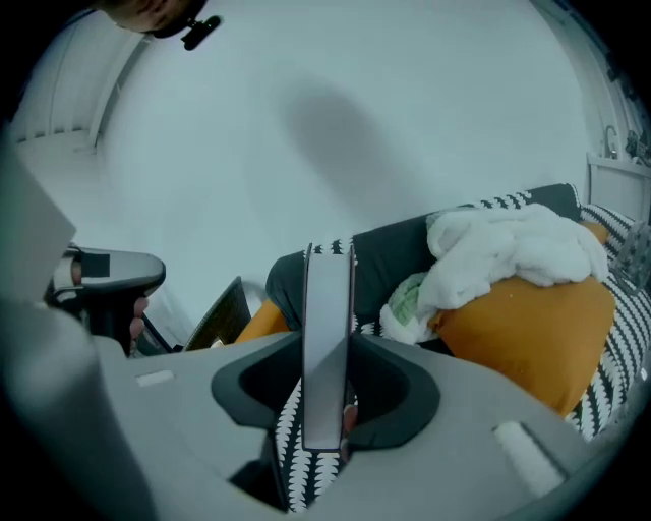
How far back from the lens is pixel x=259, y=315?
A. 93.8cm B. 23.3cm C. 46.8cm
C
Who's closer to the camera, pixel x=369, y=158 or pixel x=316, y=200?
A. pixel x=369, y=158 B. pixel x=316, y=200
A
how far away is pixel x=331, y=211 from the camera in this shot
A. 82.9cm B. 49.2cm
B
